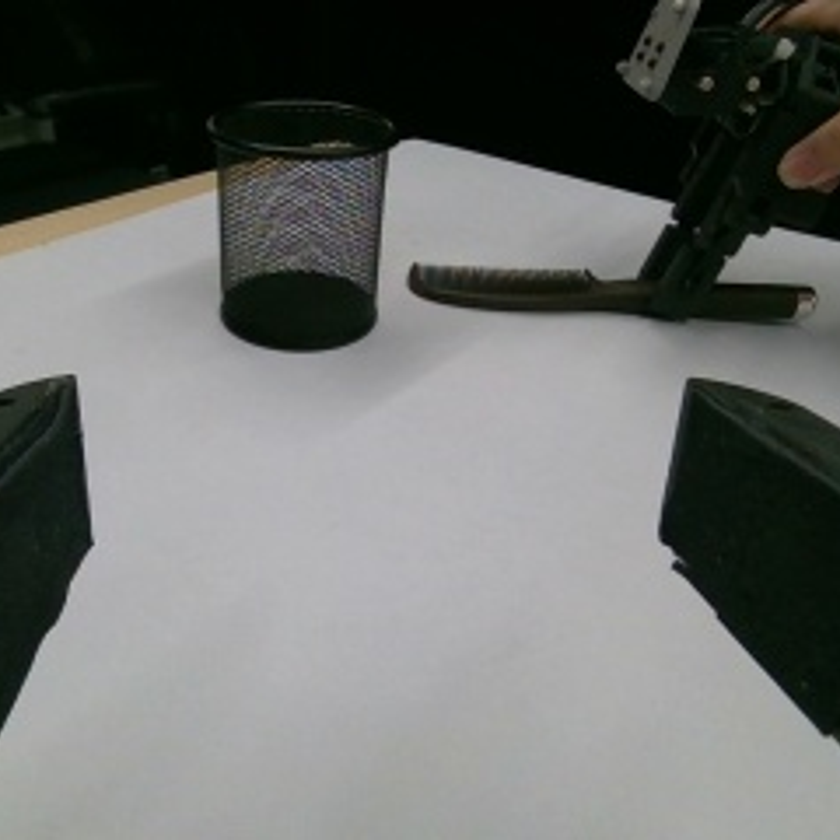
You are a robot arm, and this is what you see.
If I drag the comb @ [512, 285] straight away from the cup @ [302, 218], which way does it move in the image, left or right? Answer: Right.
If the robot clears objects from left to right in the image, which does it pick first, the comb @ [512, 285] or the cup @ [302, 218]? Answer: The cup.
